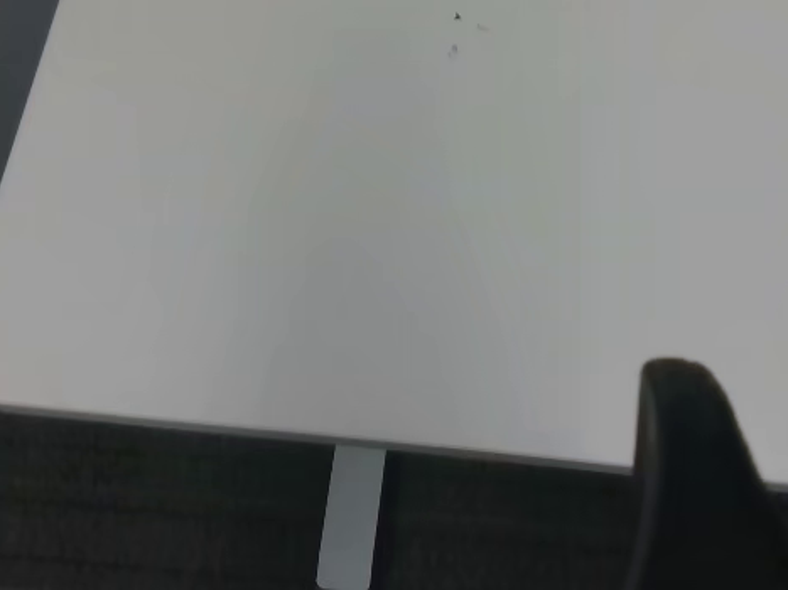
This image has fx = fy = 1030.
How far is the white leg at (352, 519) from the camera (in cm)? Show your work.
Actual size ≈ 5.8 cm
Edge pixels: (327, 516), (375, 522)
Size in the image = √((375 - 327)² + (522 - 516)²) = 48 px
Distance = focal length × actual size / size in the image = 1030 × 5.8 / 48 = 124.5 cm
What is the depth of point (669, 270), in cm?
50.0
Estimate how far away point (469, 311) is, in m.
0.493
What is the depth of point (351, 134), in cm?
53.5
